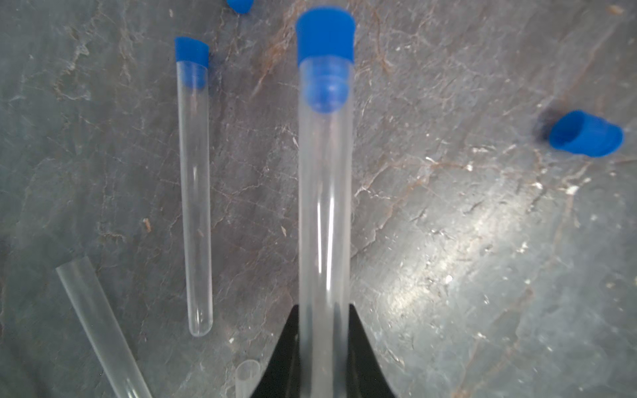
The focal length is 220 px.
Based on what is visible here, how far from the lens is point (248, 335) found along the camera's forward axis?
5.58 inches

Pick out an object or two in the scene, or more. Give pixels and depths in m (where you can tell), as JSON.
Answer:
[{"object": "bright blue stopper", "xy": [324, 37]}, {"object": "slender clear test tube", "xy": [323, 207]}, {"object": "grey table", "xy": [482, 240], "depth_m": 0.116}]

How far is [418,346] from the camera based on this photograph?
12.7cm

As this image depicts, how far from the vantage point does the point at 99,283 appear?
15.3cm

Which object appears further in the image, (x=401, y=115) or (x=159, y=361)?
(x=159, y=361)

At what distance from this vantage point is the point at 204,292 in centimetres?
13.9

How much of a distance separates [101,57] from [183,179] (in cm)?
8.6

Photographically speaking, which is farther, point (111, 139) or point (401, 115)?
point (111, 139)

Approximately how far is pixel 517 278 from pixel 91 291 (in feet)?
0.861

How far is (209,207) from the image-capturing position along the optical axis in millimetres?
135

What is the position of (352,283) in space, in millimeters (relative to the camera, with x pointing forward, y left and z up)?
(128, -17, -49)

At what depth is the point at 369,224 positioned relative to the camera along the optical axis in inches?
4.84

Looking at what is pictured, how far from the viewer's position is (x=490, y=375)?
0.123m

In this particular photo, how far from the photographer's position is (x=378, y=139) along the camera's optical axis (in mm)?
118

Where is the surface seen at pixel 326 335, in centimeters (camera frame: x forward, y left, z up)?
(6.4, -0.1, -3.8)

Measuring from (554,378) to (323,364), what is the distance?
0.469 feet

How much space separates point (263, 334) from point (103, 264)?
0.393 ft

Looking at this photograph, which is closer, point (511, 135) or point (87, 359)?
point (511, 135)
